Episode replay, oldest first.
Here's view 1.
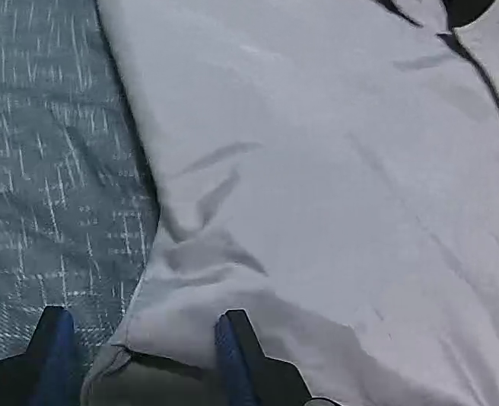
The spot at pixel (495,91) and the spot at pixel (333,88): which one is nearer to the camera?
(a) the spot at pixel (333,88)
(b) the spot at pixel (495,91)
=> a
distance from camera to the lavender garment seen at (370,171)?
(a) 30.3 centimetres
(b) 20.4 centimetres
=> b
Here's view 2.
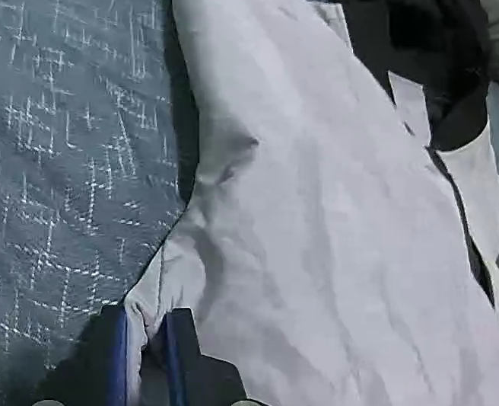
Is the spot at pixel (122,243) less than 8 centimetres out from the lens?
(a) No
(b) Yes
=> a
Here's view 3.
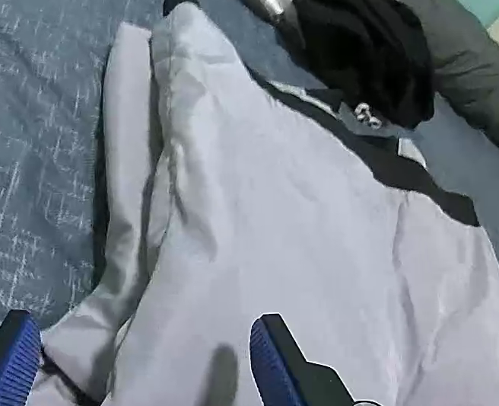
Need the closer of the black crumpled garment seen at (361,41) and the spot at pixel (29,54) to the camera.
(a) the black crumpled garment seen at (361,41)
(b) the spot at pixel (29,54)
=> b
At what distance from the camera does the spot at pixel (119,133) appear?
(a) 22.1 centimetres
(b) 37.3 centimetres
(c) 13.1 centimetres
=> a
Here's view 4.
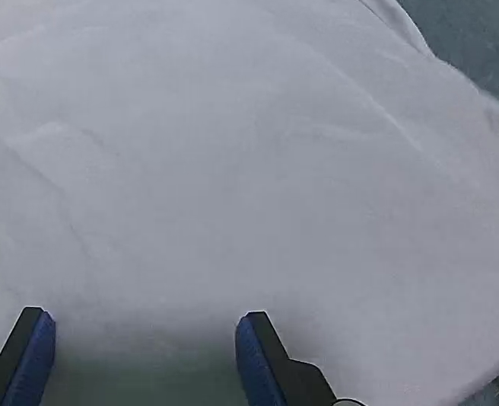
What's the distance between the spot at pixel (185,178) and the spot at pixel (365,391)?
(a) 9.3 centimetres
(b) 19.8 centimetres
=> a
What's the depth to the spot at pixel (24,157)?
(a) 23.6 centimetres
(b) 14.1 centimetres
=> b
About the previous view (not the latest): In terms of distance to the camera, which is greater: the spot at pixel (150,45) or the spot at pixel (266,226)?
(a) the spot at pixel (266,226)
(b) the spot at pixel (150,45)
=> b
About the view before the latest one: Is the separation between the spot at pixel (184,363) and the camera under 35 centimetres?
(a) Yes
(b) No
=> a
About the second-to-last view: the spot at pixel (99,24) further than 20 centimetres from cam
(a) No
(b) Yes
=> b
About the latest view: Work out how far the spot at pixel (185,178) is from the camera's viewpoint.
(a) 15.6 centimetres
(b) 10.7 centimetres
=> a
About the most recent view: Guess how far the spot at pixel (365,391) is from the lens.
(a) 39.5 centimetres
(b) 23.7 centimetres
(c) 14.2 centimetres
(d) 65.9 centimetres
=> c
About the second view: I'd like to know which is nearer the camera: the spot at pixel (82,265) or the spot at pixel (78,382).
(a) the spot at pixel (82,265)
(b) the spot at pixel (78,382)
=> b
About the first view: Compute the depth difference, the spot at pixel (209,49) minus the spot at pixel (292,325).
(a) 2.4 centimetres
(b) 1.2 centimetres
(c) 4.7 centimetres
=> c
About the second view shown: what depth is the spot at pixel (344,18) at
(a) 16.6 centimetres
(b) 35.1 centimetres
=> b
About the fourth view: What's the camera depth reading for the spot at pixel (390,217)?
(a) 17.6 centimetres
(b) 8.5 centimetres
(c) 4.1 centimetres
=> a
